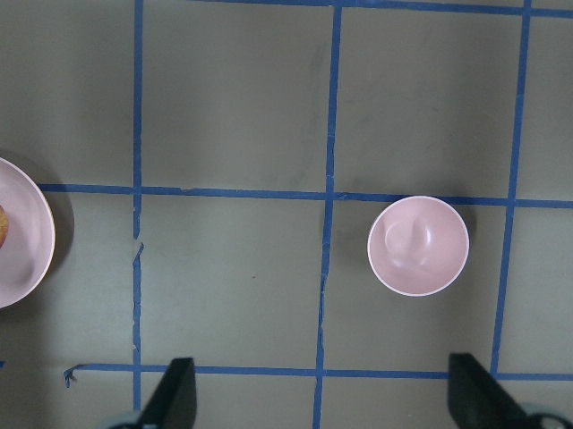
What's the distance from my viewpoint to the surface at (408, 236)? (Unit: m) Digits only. 0.532
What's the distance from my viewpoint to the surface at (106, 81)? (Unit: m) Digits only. 0.504
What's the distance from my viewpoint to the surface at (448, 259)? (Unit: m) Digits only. 0.503
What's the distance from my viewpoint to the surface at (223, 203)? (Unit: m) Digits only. 0.523
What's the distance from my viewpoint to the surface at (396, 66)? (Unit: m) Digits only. 0.509
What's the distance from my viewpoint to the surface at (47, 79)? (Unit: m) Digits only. 0.502
